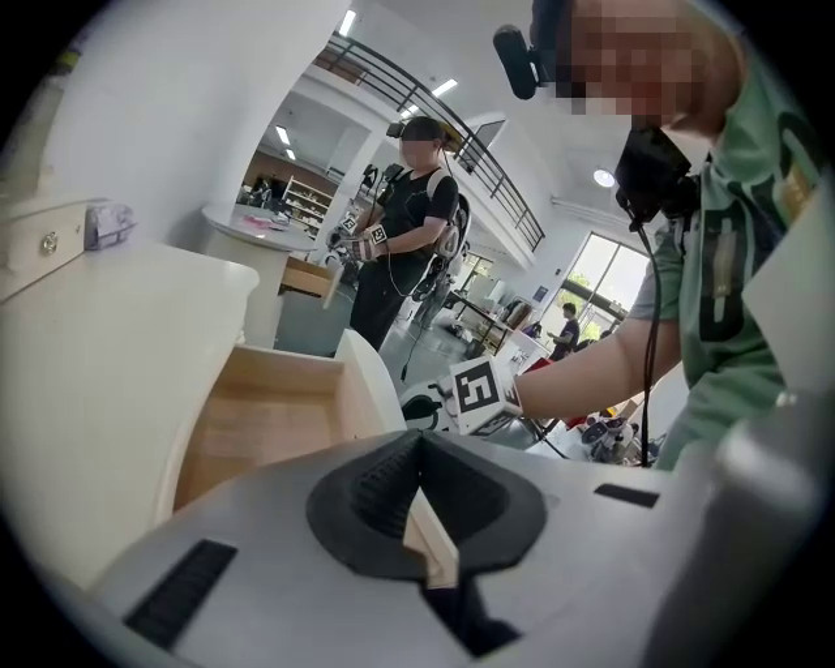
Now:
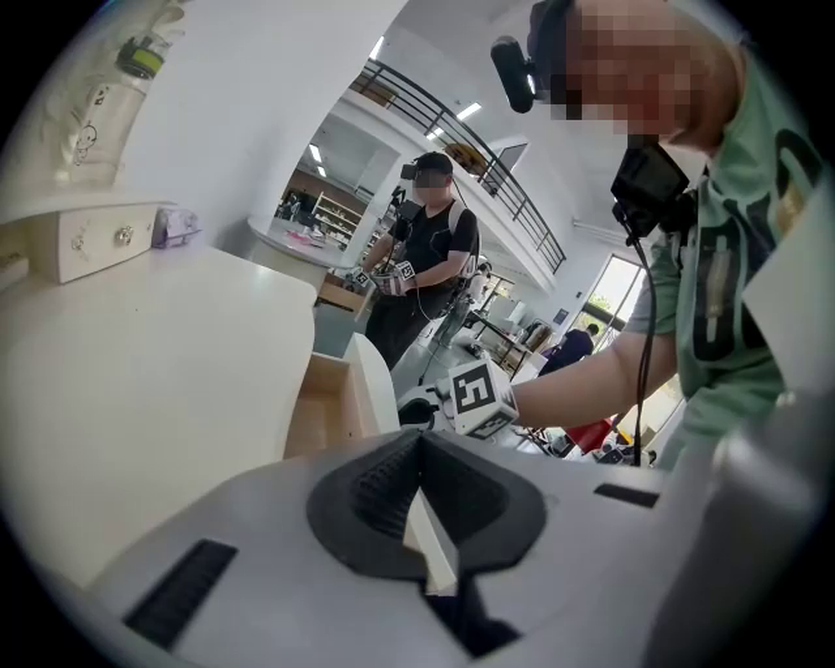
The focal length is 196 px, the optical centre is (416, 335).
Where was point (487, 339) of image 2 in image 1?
[468, 319]
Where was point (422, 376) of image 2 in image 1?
[406, 363]
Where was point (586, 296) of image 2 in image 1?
[565, 273]
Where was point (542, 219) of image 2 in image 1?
[520, 197]
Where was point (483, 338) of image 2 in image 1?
[464, 318]
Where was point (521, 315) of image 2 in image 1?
[501, 293]
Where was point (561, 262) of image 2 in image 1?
[540, 240]
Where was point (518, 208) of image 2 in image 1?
[496, 185]
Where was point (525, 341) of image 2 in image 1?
[505, 319]
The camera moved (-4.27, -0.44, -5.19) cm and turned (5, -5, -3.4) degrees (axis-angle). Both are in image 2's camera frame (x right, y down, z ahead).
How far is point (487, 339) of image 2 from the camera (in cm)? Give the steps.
Same point in image 1: (468, 319)
Lens distortion: small
With the camera's turn undone = (468, 319) rotated by (-5, 5, 3.4) degrees = (487, 340)
Shift in y = 340 − 339 = 1 px, too small to triangulate
Depth by eye ≈ 397.6 cm
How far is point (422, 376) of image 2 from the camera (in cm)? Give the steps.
Same point in image 1: (406, 363)
Lens distortion: small
With the camera's turn undone = (406, 363) rotated by (-5, 5, 3.4) degrees = (421, 381)
Shift in y = 381 − 376 = 5 px, too small to triangulate
Depth by eye ≈ 219.9 cm
